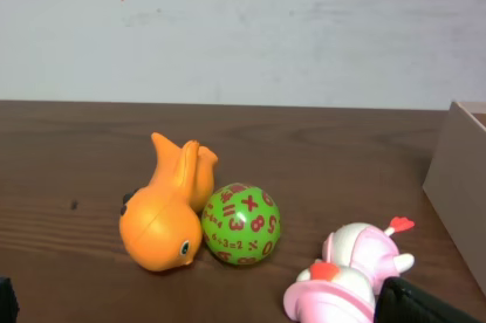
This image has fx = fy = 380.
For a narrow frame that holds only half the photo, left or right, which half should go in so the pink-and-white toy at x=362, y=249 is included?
Right.

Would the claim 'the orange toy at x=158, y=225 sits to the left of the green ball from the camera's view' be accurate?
Yes.

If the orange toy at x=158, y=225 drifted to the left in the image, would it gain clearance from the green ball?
Yes.

